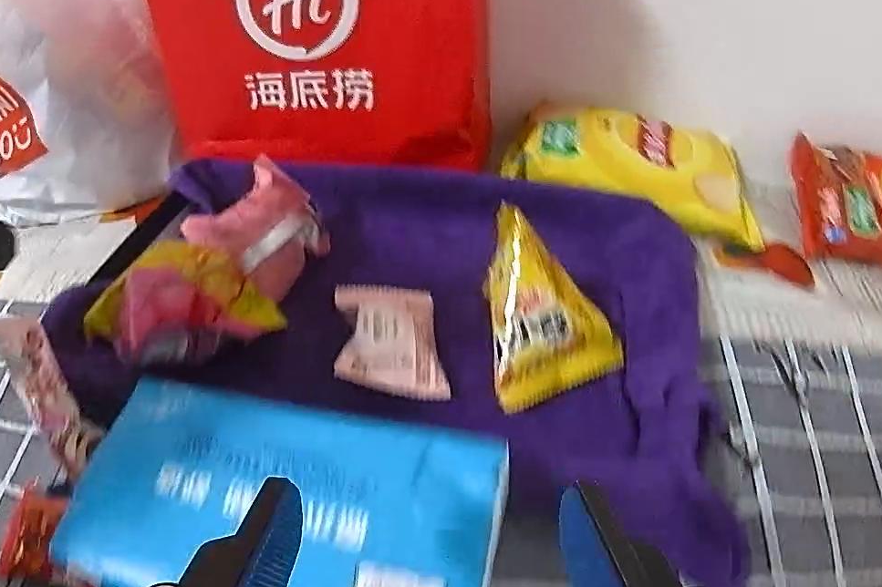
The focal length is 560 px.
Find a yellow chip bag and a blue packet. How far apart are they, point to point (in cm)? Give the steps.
Yellow chip bag: pixel (554, 338), depth ≈ 25.5 cm
Blue packet: pixel (401, 502), depth ≈ 17.2 cm
Gap in the image plane ≈ 8.4 cm
Depth gap = 25.5 - 17.2 = 8.3 cm
Straight-line distance = sqrt(gap in the image plane^2 + depth gap^2) = sqrt(8.4^2 + 8.3^2) = 11.8 cm
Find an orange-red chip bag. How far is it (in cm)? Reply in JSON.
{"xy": [877, 211], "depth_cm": 33.3}
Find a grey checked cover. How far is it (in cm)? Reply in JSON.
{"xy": [847, 458], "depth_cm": 23.0}
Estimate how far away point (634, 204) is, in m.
0.332
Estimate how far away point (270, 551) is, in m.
0.093
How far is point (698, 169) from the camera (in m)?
0.361
